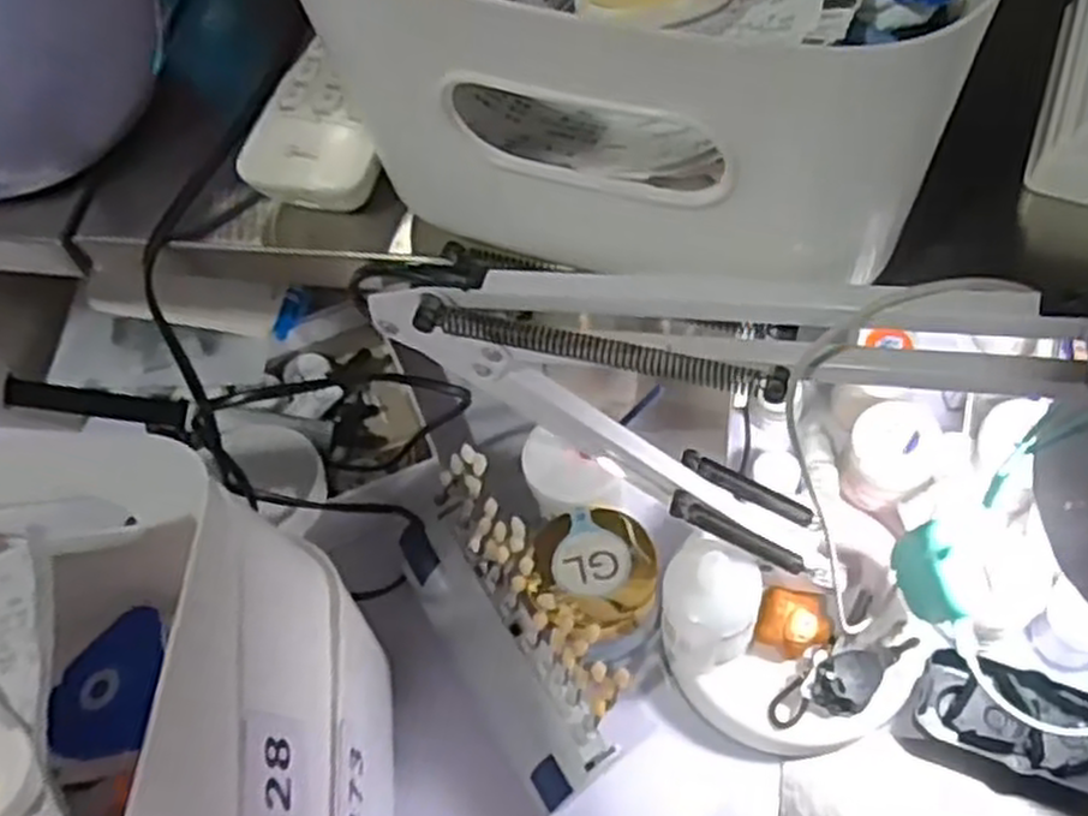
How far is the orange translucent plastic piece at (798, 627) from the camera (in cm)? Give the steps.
Opposite edges: (754, 629), (833, 628)
Actual size ≈ 4.1 cm
Apparent size = √((833 − 754)² + (629 − 628)²) = 79 px
Focal length ≈ 930 px
Depth = focal length × actual size / apparent size = 930 × 4.1 / 79 = 48.3 cm
